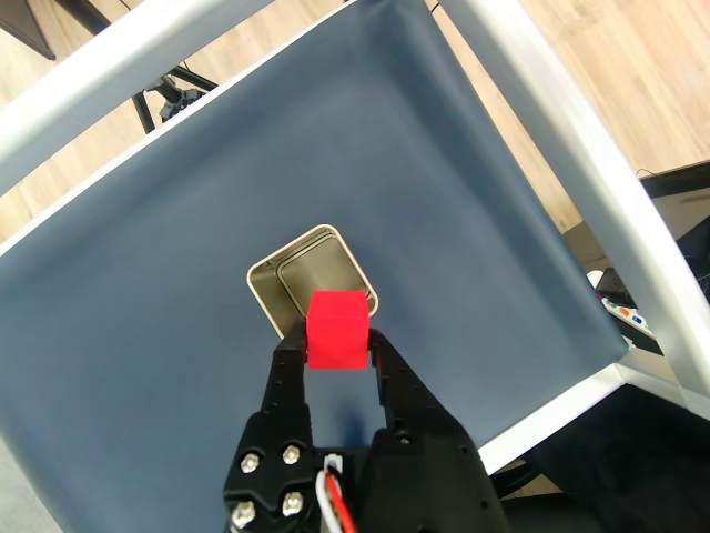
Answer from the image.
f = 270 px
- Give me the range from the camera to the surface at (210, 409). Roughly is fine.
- 29 centimeters
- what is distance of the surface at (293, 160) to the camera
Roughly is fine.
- 26 centimeters
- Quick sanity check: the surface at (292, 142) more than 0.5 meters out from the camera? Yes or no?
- No
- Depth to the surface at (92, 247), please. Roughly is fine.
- 27 centimeters
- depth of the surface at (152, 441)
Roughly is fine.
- 29 centimeters
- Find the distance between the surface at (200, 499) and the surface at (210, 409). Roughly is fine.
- 10 centimeters
